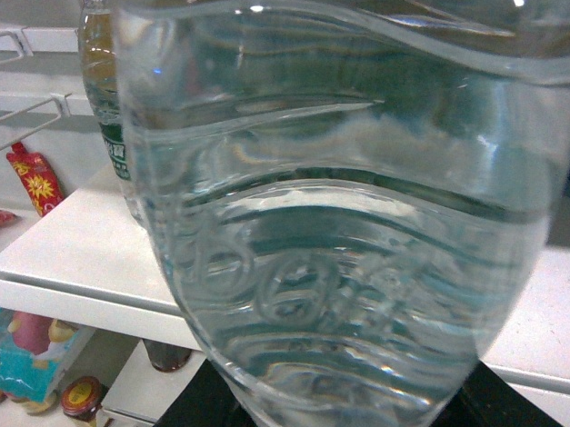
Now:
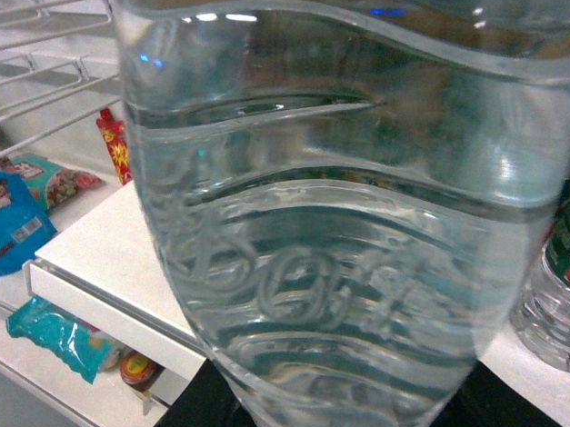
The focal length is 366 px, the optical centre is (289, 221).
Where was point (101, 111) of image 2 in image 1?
[12, 145]
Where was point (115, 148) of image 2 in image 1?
[30, 181]
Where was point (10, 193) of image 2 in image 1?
out of view
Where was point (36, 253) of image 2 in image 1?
out of view
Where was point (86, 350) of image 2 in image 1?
[32, 372]
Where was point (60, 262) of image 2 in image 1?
[15, 269]
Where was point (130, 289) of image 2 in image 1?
[91, 277]
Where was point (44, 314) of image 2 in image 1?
out of view
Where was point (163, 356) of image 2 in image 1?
[129, 325]
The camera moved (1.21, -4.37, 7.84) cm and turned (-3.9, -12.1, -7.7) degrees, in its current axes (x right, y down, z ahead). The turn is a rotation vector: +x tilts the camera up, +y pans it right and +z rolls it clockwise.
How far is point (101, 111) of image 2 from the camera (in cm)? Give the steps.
Same point in image 1: (12, 145)
Lens distortion: small
Without the rotation = (12, 145) rotated by (3.9, 12.1, 7.7) degrees = (127, 101)
Disparity in x = 127 - 101 = 26 px
Pixels from centre = 127 - 289 = -162 px
Depth = (focal length * move right - pixels from centre * move ahead) / disparity = (366 * 1.21 - (-162) * 7.84) / 26 = (442.86 - (-1270.08)) / 26 = 1712.94 / 26 = 65.9 cm
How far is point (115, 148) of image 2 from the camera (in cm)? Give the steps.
Same point in image 1: (30, 181)
Lens distortion: small
Without the rotation = (30, 181) rotated by (3.9, 12.1, 7.7) degrees = (138, 135)
Disparity in x = 138 - 115 = 23 px
Pixels from centre = 138 - 289 = -151 px
Depth = (focal length * move right - pixels from centre * move ahead) / disparity = (366 * 1.21 - (-151) * 7.84) / 23 = (442.86 - (-1183.84)) / 23 = 1626.7 / 23 = 70.7 cm
